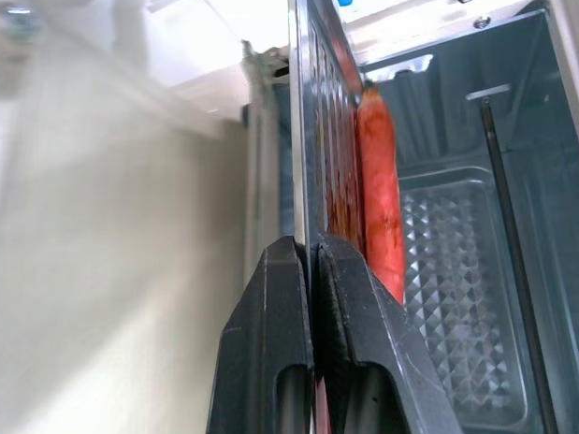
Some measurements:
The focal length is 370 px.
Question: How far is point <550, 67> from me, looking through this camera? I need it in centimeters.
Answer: 19.3 cm

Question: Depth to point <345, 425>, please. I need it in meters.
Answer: 0.062 m

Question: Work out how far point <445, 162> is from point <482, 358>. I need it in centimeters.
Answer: 15.1 cm

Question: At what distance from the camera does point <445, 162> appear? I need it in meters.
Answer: 0.304 m

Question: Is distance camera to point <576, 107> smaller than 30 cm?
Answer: yes

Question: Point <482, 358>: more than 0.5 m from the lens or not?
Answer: no

